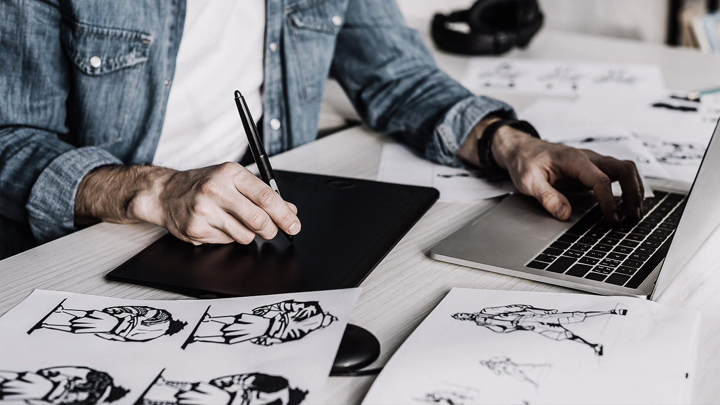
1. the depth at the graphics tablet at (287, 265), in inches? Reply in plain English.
The graphics tablet at (287, 265) sits 29.5 inches from the camera.
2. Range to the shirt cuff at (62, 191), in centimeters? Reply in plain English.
The estimated depth of the shirt cuff at (62, 191) from the camera is 87.5 centimeters.
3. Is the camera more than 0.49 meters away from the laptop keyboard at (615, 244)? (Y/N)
Y
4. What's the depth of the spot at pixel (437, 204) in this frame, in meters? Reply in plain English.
The spot at pixel (437, 204) has a depth from the camera of 0.894 meters.
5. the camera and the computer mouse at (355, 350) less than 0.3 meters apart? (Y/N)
N
